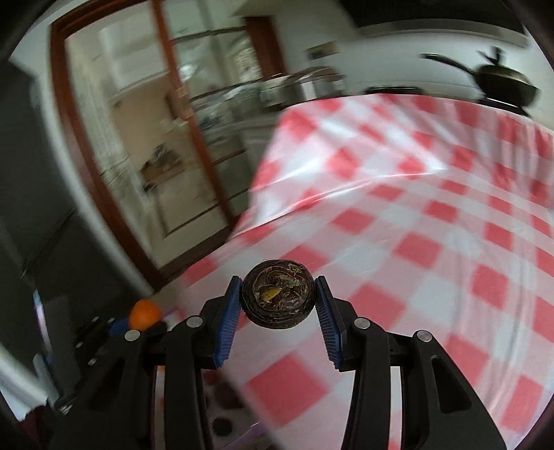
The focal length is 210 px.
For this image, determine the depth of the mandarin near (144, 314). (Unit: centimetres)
I'd say 19.5 centimetres.
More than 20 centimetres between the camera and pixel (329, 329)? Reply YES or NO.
NO
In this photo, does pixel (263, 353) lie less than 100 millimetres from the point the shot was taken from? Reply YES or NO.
NO
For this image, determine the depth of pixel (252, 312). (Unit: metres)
About 0.104 metres from the camera.
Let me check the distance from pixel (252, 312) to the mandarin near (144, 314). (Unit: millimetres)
Best guess: 174 millimetres.
